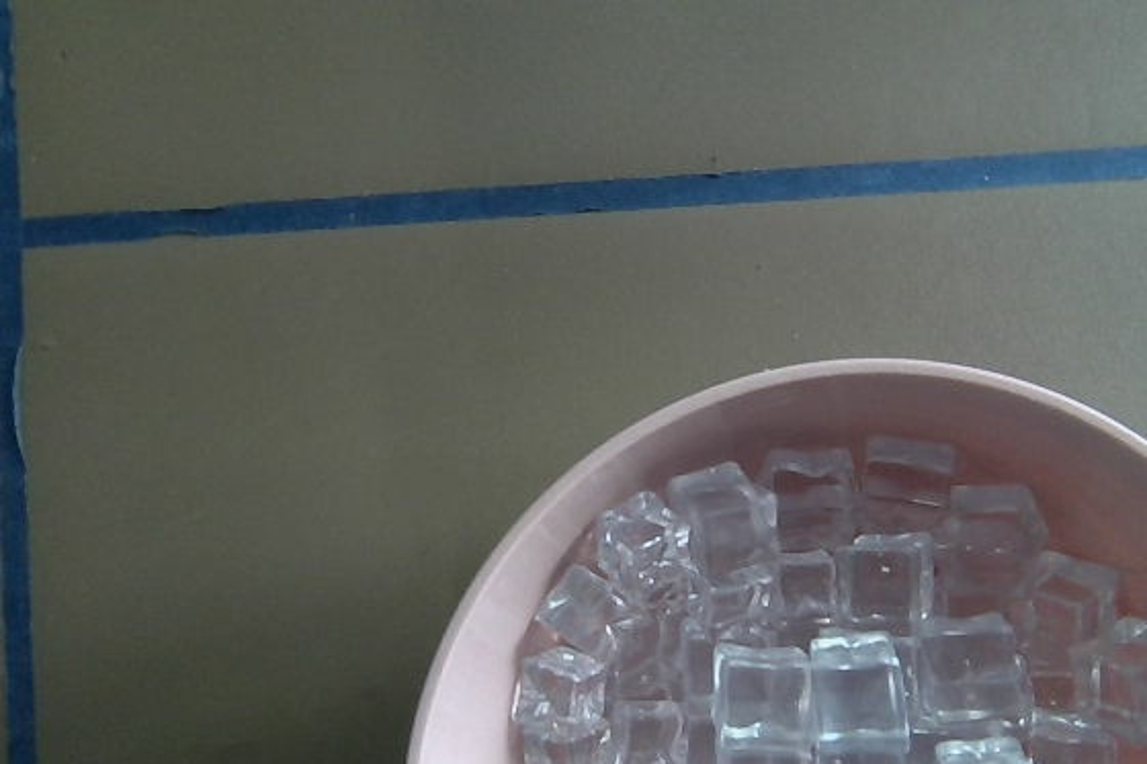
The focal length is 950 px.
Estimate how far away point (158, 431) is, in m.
0.308
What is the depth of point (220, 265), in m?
0.307
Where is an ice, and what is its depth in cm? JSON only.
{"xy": [1135, 681], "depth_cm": 23.9}
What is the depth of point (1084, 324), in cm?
29.7
